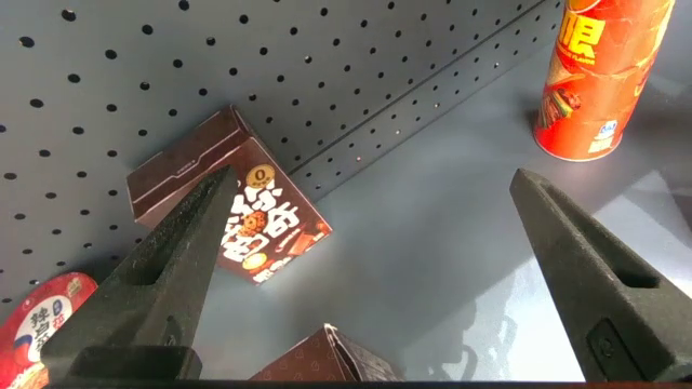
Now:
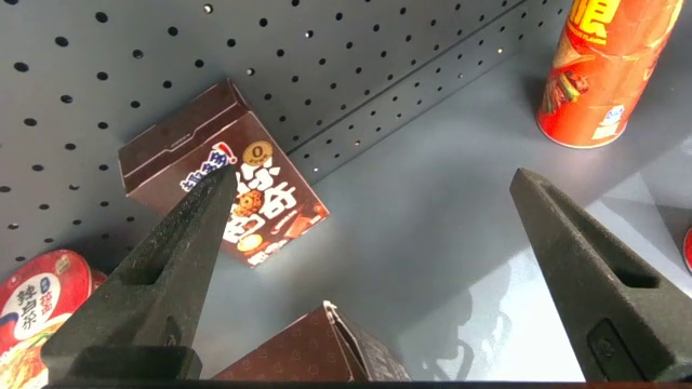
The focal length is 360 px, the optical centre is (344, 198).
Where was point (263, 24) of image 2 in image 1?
[263, 52]
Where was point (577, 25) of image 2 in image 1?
[566, 46]
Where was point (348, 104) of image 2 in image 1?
[348, 123]
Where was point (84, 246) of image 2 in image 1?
[95, 269]
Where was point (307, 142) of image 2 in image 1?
[309, 161]
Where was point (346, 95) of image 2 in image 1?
[345, 115]
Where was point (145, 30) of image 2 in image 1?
[151, 64]
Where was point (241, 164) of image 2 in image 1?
[245, 187]
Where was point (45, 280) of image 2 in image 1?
[58, 302]
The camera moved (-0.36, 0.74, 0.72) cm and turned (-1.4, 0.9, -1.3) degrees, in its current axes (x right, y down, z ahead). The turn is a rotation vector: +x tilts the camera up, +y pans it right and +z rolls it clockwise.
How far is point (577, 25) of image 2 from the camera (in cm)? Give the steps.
Match in image 1: (566, 46)
Lens distortion: small
Corrected for the turn = (566, 46) rotated by (1.4, -0.9, 1.3) degrees = (564, 42)
Parallax in y = 42 − 25 = 17 px
Pixels from centre = 42 − 198 = -156 px
Depth = (focal length × move down − pixels from centre × move ahead) ÷ parallax = (360 × 0.74 − (-156) × 0.72) ÷ 17 = (266.4 − (-112.32)) ÷ 17 = 378.72 ÷ 17 = 22.3 cm
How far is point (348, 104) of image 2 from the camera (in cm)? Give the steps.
Match in image 1: (348, 123)
Lens distortion: small
Corrected for the turn = (348, 123) rotated by (1.4, -0.9, 1.3) degrees = (344, 114)
Parallax in y = 114 − 104 = 10 px
Pixels from centre = 114 − 198 = -84 px
Depth = (focal length × move down − pixels from centre × move ahead) ÷ parallax = (360 × 0.74 − (-84) × 0.72) ÷ 10 = (266.4 − (-60.48)) ÷ 10 = 326.88 ÷ 10 = 32.7 cm
